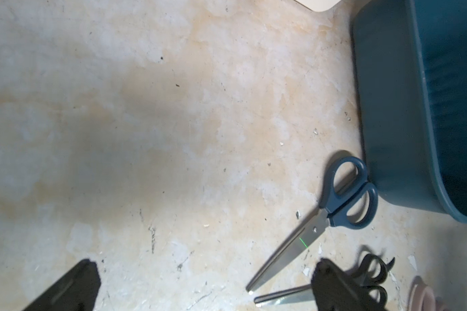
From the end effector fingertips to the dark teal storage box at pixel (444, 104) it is 0.37 m.
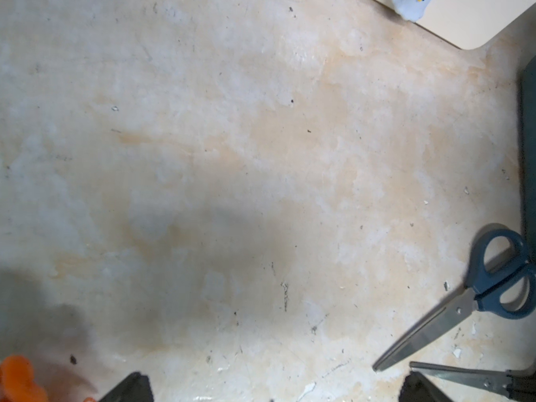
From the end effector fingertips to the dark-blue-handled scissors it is 0.19 m.
